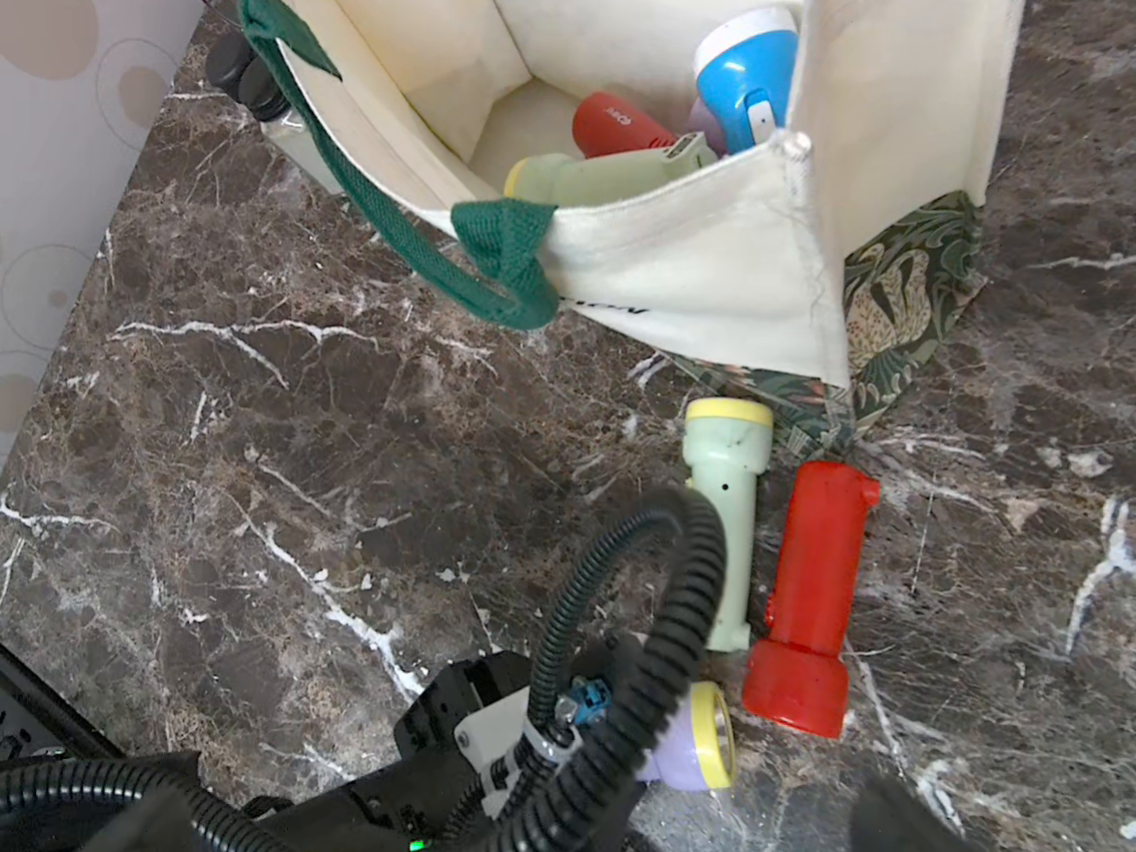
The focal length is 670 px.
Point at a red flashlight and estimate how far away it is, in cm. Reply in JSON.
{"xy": [799, 679], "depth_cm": 30.7}
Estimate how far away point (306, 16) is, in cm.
31.1
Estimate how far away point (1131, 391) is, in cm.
31.9
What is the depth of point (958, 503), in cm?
33.6
